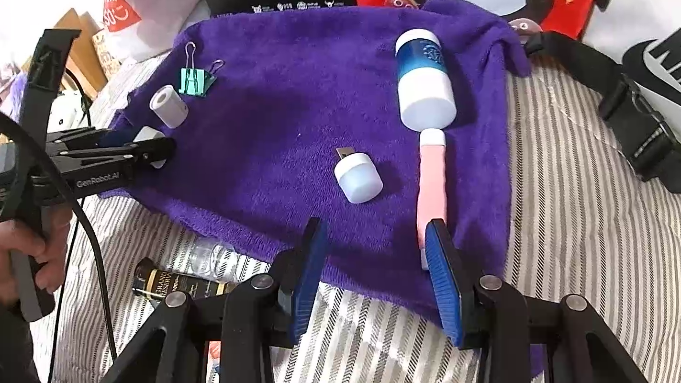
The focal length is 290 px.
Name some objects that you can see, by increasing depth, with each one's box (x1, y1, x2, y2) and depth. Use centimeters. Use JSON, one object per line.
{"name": "pink tube", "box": [416, 129, 447, 270], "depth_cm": 15.8}
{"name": "clear plastic bottle", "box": [188, 237, 244, 282], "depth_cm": 16.6}
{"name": "white bottle", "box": [395, 29, 457, 132], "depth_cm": 17.2}
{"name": "white cylindrical roll", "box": [150, 85, 189, 128], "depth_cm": 21.5}
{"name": "green binder clip", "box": [179, 42, 224, 97], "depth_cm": 24.8}

